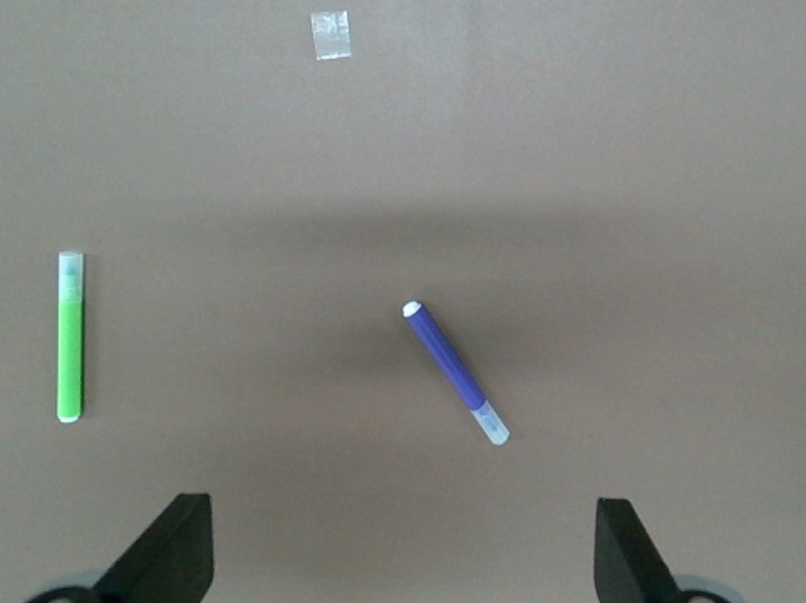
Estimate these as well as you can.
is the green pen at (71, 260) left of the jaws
yes
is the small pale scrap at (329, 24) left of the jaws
yes
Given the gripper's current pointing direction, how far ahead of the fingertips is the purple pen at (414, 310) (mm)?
Something like 317 millimetres.
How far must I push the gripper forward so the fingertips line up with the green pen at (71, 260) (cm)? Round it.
Still 31 centimetres.
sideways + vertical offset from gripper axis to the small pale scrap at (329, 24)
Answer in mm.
Shift 71 millimetres to the left and 202 millimetres up.
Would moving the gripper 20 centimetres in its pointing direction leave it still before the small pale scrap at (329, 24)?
yes
